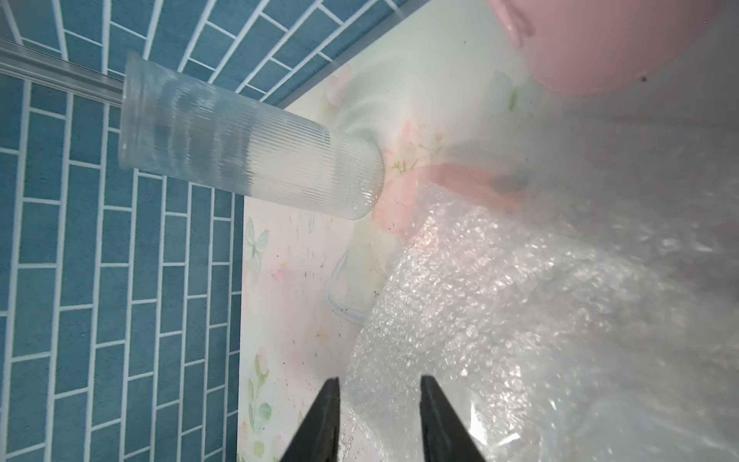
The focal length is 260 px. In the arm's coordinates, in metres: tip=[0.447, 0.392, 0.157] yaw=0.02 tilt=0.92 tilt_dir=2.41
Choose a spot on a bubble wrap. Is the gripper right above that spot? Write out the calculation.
Bubble wrap: pixel (578, 353)
Where the gripper would land: (501, 329)
Error right in the picture: about 0.045 m
Error up in the picture: about -0.007 m
Picture right, in the arm's axes = (cos(yaw), sin(yaw)) = (cos(0.02), sin(0.02)) = (1.000, 0.020)
Picture up, in the arm's axes = (-sin(yaw), cos(yaw)) = (-0.020, 1.000)
Move = error right * picture right + error up * picture up = 0.045 * (1.000, 0.020) + (-0.007) * (-0.020, 1.000) = (0.045, -0.006) m
New position = tip + move = (0.447, 0.392) + (0.045, -0.006) = (0.492, 0.386) m
Length of the move = sqrt(0.045^2 + (-0.006)^2) = 0.045 m
Lined up (within 0.02 m)? 0.045 >= 0.02, so no
